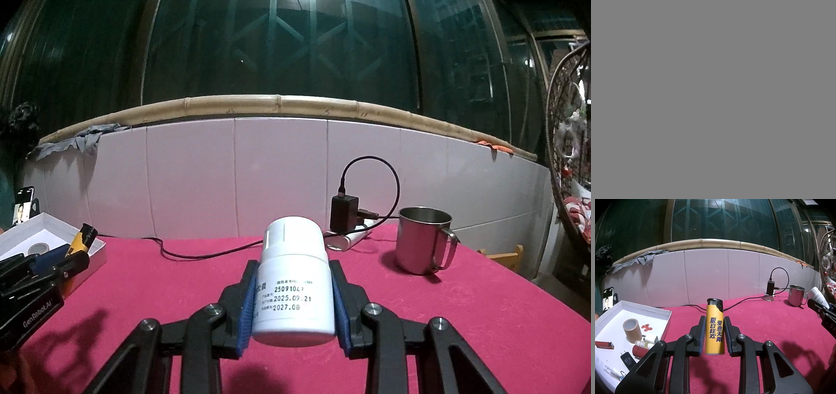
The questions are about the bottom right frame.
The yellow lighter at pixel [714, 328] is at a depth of 10.9 centimeters.
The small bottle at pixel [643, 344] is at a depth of 14.8 centimeters.
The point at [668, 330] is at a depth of 24.9 centimeters.
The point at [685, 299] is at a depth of 41.2 centimeters.
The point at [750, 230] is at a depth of 59.9 centimeters.
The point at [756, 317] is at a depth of 29.8 centimeters.
